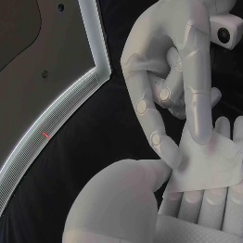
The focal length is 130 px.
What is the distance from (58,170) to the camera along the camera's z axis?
1.05 metres

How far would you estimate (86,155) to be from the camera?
3.415 feet

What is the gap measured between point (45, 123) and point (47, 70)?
0.42 m

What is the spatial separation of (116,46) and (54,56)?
0.72 meters

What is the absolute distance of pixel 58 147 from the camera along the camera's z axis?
3.998ft

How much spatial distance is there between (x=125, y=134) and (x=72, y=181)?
0.53 m

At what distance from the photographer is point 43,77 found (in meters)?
1.15

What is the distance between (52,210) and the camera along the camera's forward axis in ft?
2.72

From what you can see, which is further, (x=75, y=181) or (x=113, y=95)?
(x=113, y=95)

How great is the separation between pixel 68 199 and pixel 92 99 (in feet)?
3.16

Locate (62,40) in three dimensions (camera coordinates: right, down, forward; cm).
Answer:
(-61.2, -67.2, 117.7)

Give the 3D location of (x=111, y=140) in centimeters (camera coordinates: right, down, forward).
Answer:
(-8.1, 12.4, 104.2)

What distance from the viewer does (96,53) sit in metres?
1.50

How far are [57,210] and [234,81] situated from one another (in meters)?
1.68

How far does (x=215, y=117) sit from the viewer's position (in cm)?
75.6

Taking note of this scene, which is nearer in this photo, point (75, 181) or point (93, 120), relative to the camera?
point (75, 181)

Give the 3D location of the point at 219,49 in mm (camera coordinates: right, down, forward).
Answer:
(738, -518, 773)

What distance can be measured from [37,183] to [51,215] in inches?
14.29

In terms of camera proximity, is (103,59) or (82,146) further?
(103,59)

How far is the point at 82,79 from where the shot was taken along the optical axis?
1.47m

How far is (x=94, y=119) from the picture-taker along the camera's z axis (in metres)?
1.29
